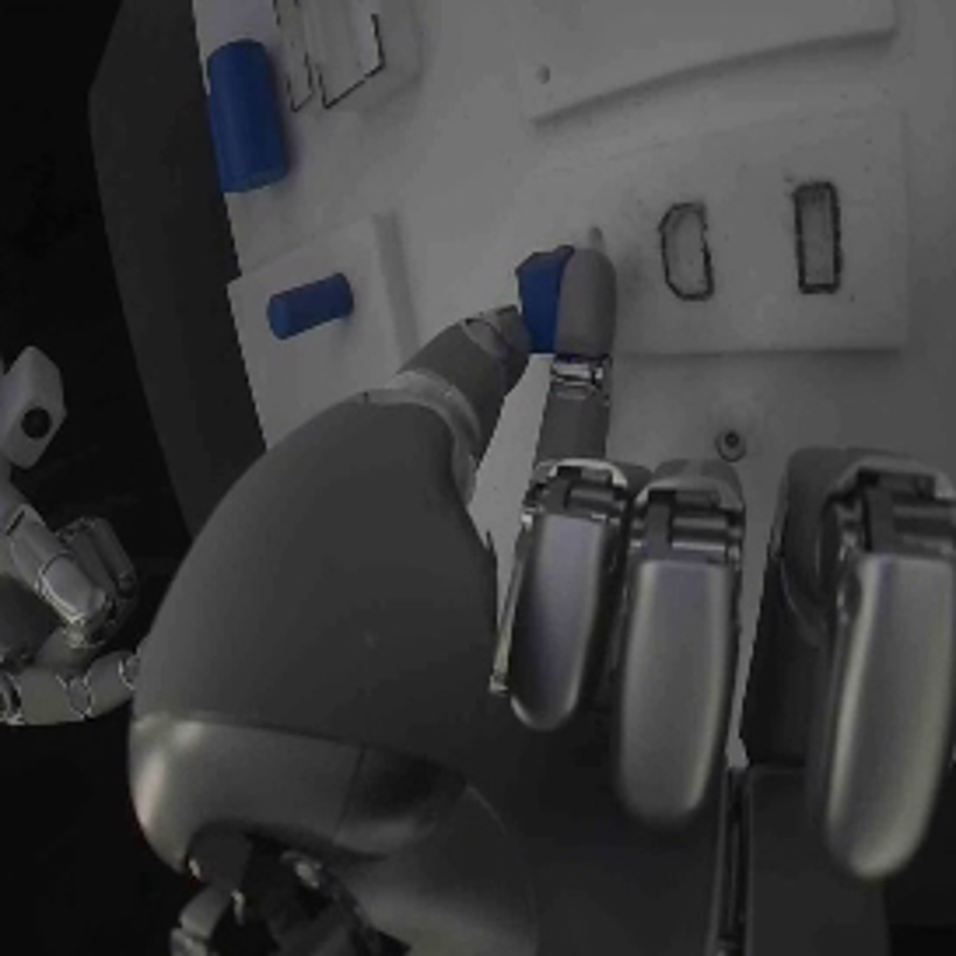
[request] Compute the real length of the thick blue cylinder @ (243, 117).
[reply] 0.06 meters
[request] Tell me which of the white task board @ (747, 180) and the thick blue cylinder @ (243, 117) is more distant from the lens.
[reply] The thick blue cylinder
